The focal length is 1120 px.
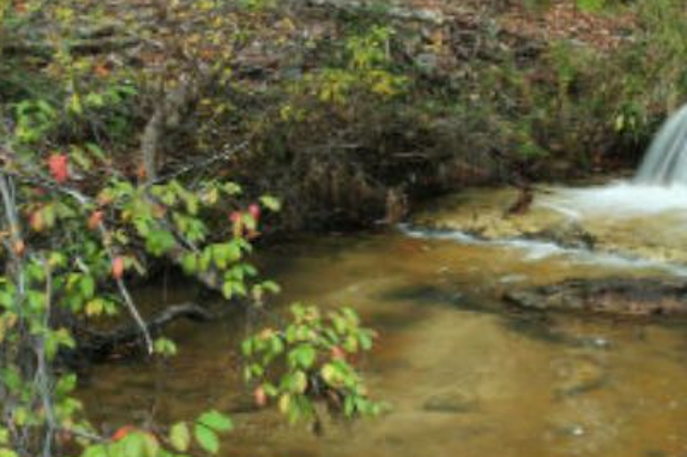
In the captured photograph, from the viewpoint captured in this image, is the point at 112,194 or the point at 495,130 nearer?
the point at 112,194

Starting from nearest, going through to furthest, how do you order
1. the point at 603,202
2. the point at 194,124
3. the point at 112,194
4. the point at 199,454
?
the point at 112,194
the point at 199,454
the point at 194,124
the point at 603,202

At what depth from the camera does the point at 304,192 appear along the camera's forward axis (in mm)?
8757

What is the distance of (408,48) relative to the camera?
31.8 ft

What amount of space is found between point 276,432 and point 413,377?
0.99m

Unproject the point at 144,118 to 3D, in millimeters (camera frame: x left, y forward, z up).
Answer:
(1404, 8182, 782)

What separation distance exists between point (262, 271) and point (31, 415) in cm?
473

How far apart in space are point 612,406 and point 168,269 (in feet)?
11.2

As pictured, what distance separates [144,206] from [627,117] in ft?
26.5

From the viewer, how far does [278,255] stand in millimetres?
8490

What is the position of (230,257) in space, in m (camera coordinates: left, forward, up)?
(0.35, 3.54, -0.09)

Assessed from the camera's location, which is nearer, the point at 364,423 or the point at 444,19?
the point at 364,423

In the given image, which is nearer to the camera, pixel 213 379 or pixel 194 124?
pixel 213 379

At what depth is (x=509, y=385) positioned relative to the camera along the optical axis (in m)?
5.86

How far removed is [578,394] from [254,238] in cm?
364

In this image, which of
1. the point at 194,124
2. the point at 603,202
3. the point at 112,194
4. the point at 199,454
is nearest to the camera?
the point at 112,194

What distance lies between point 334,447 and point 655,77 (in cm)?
703

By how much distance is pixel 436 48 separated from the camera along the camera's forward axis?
9999 millimetres

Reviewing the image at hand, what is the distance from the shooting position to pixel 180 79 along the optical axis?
7884 millimetres

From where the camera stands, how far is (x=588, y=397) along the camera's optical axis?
5.64 m

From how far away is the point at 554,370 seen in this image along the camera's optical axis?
6.02 m

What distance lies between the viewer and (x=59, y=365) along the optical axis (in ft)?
19.5

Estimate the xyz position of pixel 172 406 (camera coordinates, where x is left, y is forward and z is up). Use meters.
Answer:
(0.86, 5.80, -0.90)
